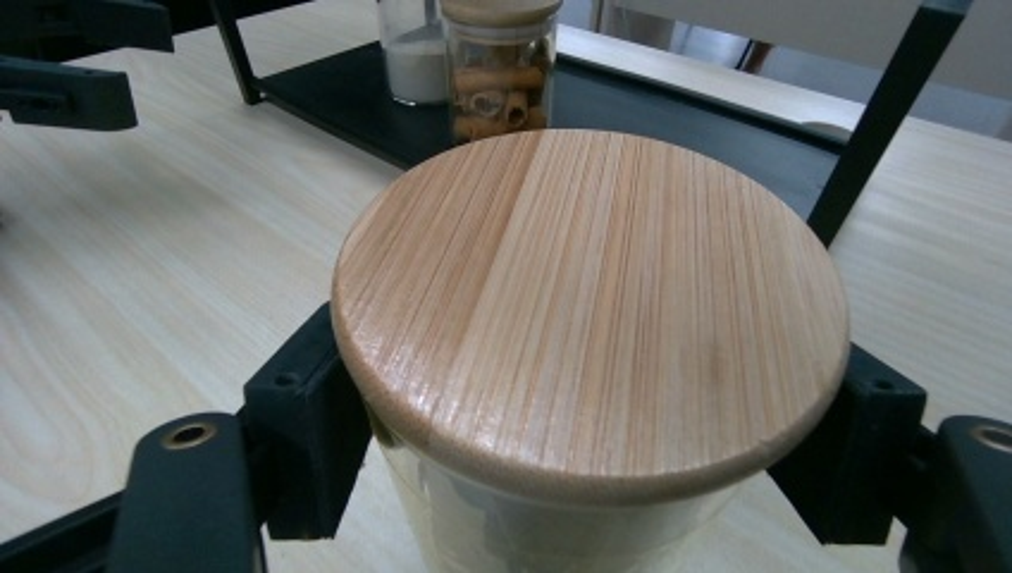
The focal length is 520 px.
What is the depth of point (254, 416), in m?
0.069
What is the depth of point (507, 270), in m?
0.074
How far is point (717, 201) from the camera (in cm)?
8.6
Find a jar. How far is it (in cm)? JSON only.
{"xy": [500, 29], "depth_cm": 29.6}
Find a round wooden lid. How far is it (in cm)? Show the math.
Pixel: (588, 304)
Endpoints: (335, 318), (846, 318)
Size in the image = 846 - 335 = 511 px
Real size ~ 6.7 cm
Depth = focal length * real size / size in the image = 520 * 6.7 / 511 = 6.8 cm
